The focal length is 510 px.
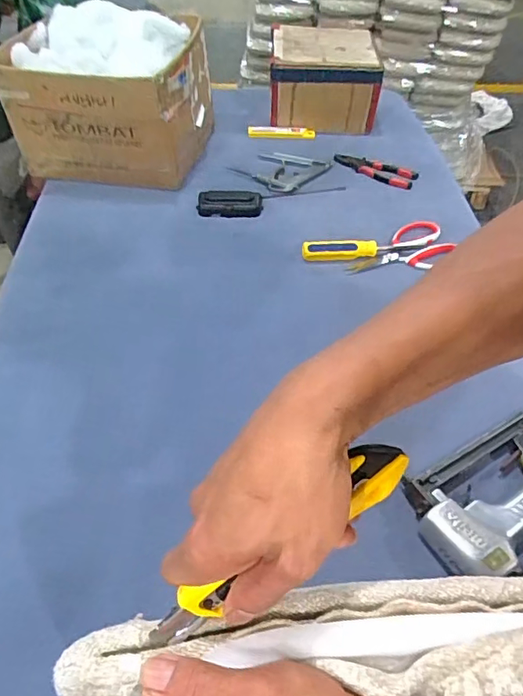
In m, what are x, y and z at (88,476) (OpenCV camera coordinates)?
(-0.186, 0.139, 0.540)

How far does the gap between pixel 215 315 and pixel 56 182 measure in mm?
501

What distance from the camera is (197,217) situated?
0.868m

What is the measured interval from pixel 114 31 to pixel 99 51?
4.0cm

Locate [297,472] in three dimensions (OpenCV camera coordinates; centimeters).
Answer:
(1.6, 5.6, 22.6)

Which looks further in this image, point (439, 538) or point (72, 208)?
point (72, 208)

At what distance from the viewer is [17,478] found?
21.46 inches

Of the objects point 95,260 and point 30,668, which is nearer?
point 30,668

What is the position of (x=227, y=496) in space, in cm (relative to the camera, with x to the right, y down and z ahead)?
(-1.6, 7.0, 23.8)

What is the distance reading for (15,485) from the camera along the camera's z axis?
539 mm

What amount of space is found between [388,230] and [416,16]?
3.909ft

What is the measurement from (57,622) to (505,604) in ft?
1.225

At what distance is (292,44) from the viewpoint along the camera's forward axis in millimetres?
1047

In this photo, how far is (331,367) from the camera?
23.9 cm

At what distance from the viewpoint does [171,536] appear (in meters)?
0.499

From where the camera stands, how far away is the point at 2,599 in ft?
1.501

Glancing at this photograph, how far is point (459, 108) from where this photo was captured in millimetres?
1900

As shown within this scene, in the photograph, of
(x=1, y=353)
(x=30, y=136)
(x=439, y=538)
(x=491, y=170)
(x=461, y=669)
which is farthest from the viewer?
(x=491, y=170)

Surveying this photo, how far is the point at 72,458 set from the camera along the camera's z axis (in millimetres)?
557

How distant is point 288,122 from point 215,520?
3.398ft

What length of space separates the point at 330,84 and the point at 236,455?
937mm

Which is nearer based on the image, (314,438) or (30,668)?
(314,438)

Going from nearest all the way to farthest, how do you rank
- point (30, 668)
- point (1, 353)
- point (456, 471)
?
point (30, 668) → point (456, 471) → point (1, 353)
